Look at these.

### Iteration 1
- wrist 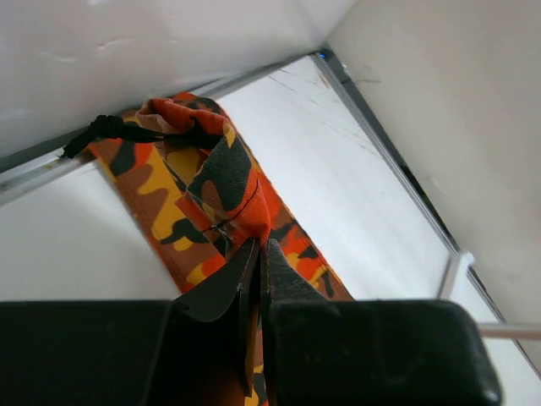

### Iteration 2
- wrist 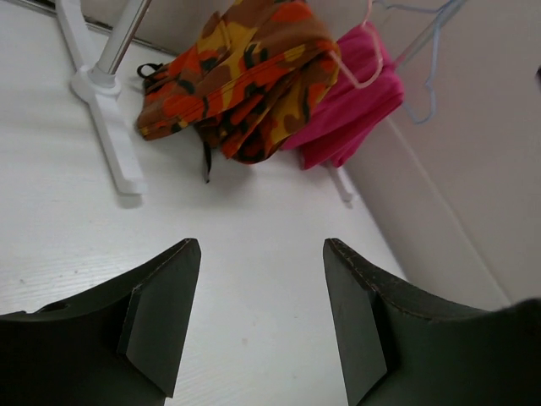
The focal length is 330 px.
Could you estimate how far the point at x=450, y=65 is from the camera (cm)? 73.0 cm
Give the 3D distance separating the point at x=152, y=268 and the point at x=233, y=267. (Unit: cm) 35.5 cm
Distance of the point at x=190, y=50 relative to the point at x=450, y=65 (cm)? 57.2 cm
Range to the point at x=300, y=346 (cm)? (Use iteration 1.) 3.1 cm
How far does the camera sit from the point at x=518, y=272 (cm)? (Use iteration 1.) 66.3 cm
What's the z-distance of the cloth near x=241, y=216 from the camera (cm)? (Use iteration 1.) 13.0 cm
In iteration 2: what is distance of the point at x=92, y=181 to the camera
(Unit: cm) 39.0 cm
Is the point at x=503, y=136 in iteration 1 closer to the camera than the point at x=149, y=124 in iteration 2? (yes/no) no
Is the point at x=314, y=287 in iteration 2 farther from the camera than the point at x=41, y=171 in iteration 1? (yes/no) yes
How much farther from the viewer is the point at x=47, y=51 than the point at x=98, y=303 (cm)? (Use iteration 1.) 24.7 cm
